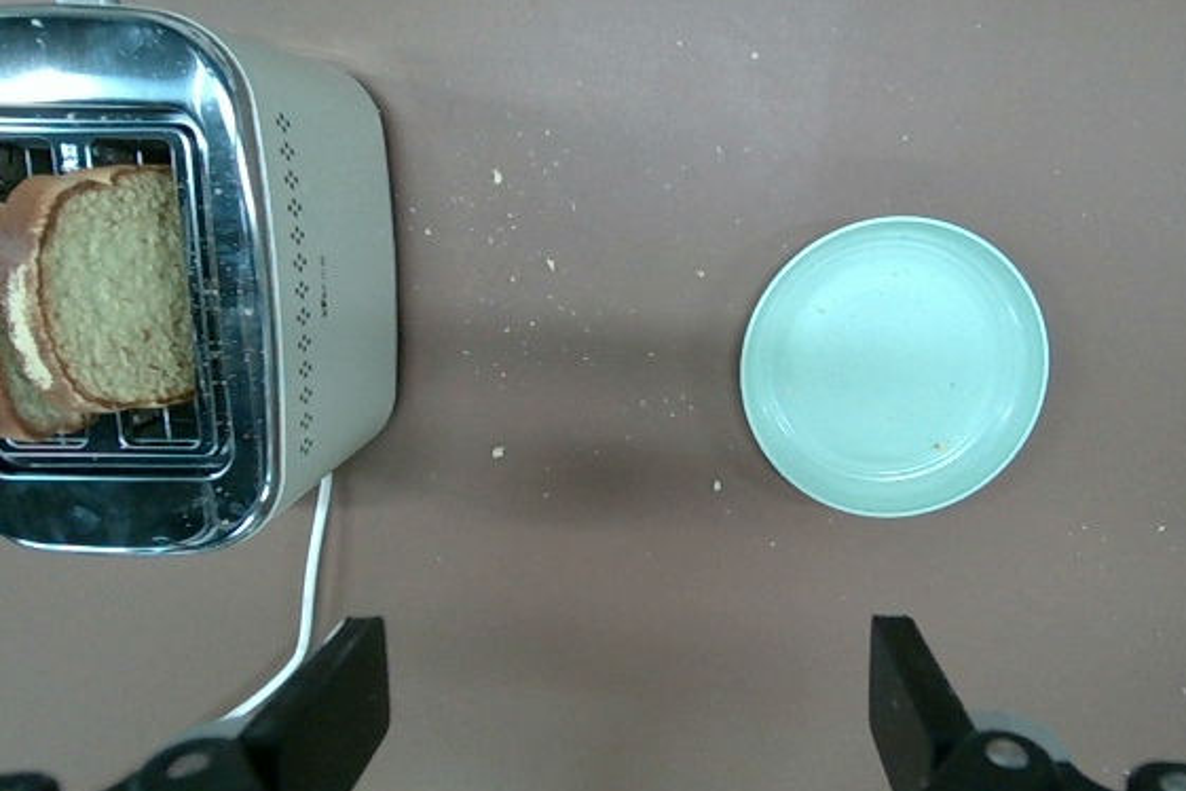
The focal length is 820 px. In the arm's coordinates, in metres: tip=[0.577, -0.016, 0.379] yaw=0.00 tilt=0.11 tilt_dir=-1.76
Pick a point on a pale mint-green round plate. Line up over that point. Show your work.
Pale mint-green round plate: at (895, 347)
Going straight down, the gripper lands at: (679, 304)
Gap right in the image: about 0.142 m
Gap up in the image: about -0.032 m
Image right, in the arm's axes = (cos(yaw), sin(yaw)) = (cos(0.00), sin(0.00)) = (1.000, 0.000)
Image up, in the arm's axes = (-sin(yaw), cos(yaw)) = (0.000, 1.000)
Move = gap right * image right + gap up * image up = 0.142 * (1.000, 0.000) + (-0.032) * (0.000, 1.000) = (0.142, -0.032) m
Target = tip + move = (0.577, -0.016) + (0.142, -0.032) = (0.719, -0.048) m
Distance to move = sqrt(0.142^2 + (-0.032)^2) = 0.146 m
Lined up to begin with (within 0.02 m)? 0.146 >= 0.02, so no
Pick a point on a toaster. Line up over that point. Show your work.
Toaster: at (269, 140)
Going straight down, the gripper lands at: (679, 304)
Gap right in the image: about -0.179 m
Gap up in the image: about 0.106 m
Image right, in the arm's axes = (cos(yaw), sin(yaw)) = (cos(0.00), sin(0.00)) = (1.000, 0.000)
Image up, in the arm's axes = (-sin(yaw), cos(yaw)) = (0.000, 1.000)
Move = gap right * image right + gap up * image up = -0.179 * (1.000, 0.000) + 0.106 * (0.000, 1.000) = (-0.179, 0.106) m
Target = tip + move = (0.577, -0.016) + (-0.179, 0.106) = (0.398, 0.090) m
Distance to move = sqrt((-0.179)^2 + 0.106^2) = 0.208 m
Lined up to begin with (within 0.02 m)? 0.208 >= 0.02, so no
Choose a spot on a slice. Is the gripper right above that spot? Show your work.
Slice: at (96, 273)
Going straight down, the gripper lands at: (679, 304)
Gap right in the image: about -0.234 m
Gap up in the image: about 0.053 m
Image right, in the arm's axes = (cos(yaw), sin(yaw)) = (cos(0.00), sin(0.00)) = (1.000, 0.000)
Image up, in the arm's axes = (-sin(yaw), cos(yaw)) = (0.000, 1.000)
Move = gap right * image right + gap up * image up = -0.234 * (1.000, 0.000) + 0.053 * (0.000, 1.000) = (-0.234, 0.053) m
Target = tip + move = (0.577, -0.016) + (-0.234, 0.053) = (0.343, 0.037) m
Distance to move = sqrt((-0.234)^2 + 0.053^2) = 0.240 m
Lined up (within 0.02 m)? 0.240 >= 0.02, so no
